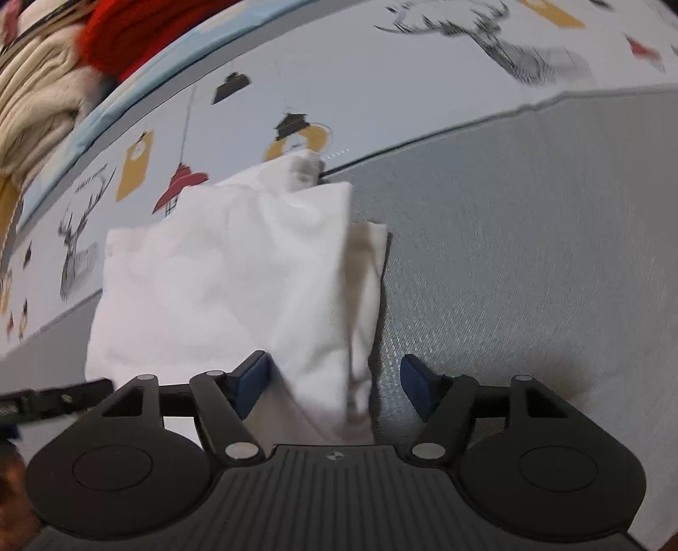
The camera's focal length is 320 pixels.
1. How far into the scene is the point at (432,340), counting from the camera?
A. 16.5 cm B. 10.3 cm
A. 16.5 cm
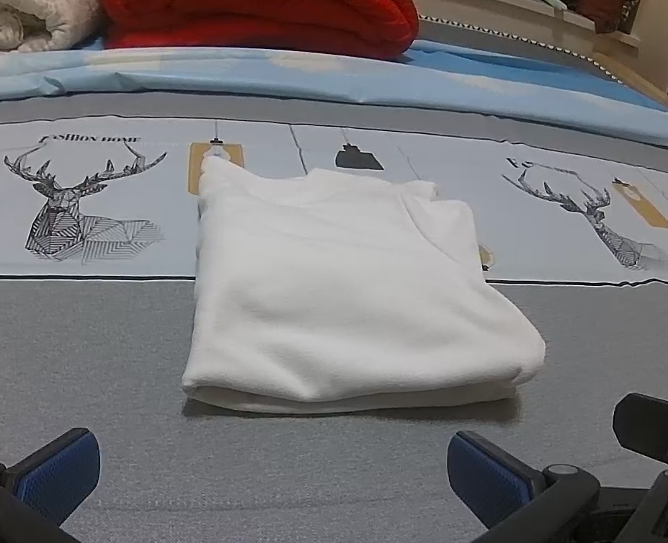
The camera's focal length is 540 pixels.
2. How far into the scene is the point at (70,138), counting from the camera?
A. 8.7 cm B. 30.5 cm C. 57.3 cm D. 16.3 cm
C. 57.3 cm
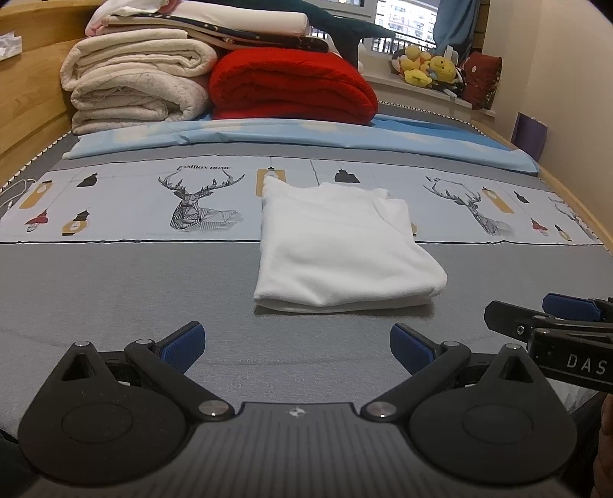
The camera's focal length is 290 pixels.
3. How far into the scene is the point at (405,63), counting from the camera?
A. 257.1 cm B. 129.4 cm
B. 129.4 cm
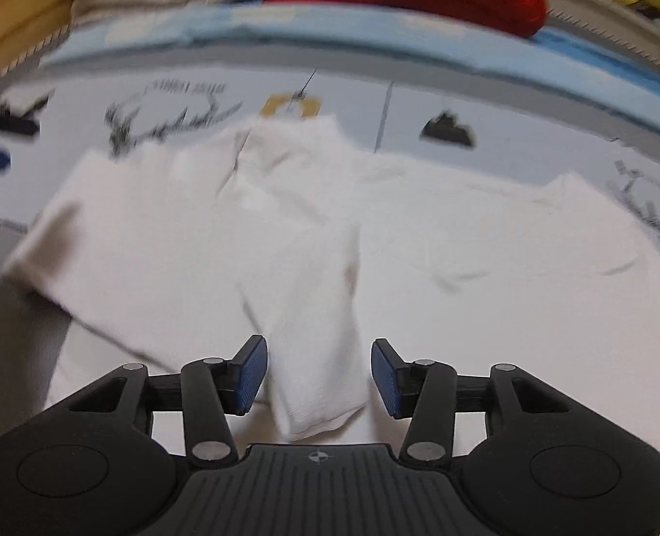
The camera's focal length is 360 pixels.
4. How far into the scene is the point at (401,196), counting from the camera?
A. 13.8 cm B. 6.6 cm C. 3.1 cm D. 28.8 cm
D. 28.8 cm
